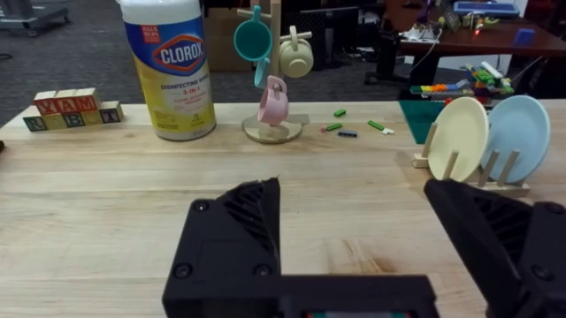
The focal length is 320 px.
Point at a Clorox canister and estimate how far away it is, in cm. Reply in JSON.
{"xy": [170, 65], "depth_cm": 46.7}
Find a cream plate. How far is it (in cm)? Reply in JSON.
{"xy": [457, 139], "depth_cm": 41.9}
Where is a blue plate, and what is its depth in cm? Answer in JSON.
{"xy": [519, 136], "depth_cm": 40.9}
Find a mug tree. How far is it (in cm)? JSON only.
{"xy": [276, 44], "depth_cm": 48.8}
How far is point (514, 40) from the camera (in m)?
1.340
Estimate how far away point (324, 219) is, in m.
0.398
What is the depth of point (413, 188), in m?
0.445
